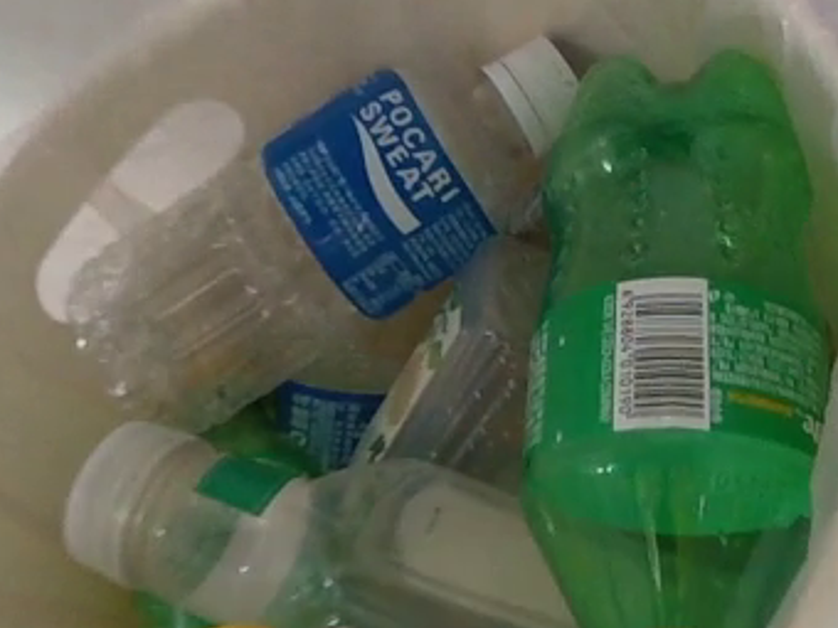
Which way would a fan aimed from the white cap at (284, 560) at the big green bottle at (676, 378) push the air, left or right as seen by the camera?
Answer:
Right
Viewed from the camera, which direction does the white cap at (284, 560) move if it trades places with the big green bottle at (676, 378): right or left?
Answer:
Right
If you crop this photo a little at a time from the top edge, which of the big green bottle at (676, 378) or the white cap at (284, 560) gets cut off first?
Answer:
The big green bottle
